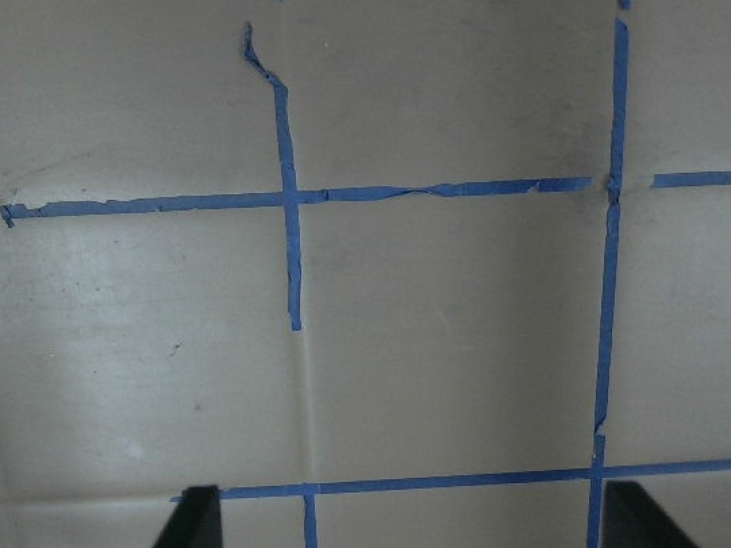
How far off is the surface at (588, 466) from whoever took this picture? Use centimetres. about 51.9 cm
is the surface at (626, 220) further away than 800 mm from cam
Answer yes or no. no
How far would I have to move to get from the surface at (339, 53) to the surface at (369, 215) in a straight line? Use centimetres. about 11.5 cm
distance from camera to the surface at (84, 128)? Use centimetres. about 43.7 cm
